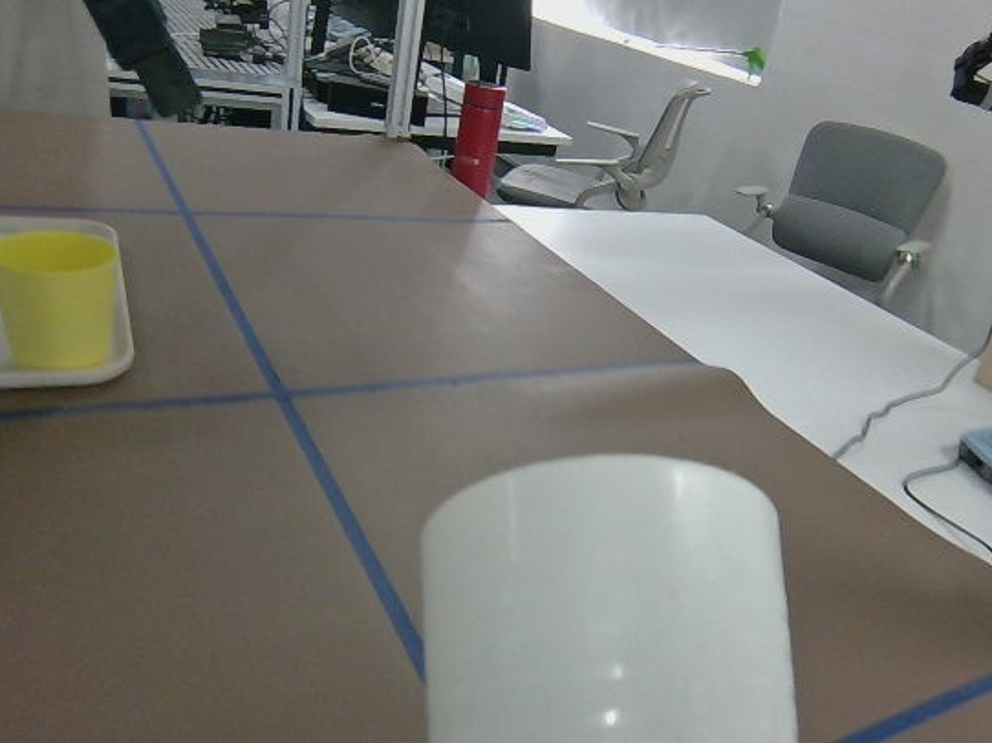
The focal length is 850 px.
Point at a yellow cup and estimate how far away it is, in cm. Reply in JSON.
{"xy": [53, 277], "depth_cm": 52.3}
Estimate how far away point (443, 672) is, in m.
0.134
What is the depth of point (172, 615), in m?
0.414
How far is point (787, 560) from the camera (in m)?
0.554
